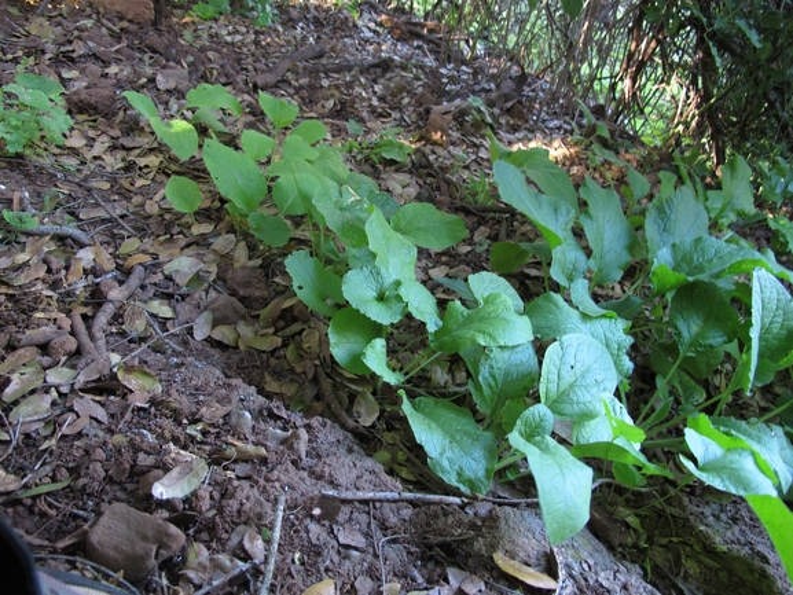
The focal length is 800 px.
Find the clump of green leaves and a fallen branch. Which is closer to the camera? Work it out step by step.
Clump of green leaves: at (378, 144), depth ≈ 137.4 cm
Fallen branch: at (441, 496), depth ≈ 86.1 cm
Comparison: 86.1 < 137.4
Closer: fallen branch
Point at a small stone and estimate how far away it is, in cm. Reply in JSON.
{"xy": [131, 542], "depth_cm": 70.3}
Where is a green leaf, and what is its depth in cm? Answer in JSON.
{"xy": [715, 260], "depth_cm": 101.9}
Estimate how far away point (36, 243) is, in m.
0.989
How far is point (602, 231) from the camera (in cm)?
111.8
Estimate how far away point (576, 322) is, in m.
0.953
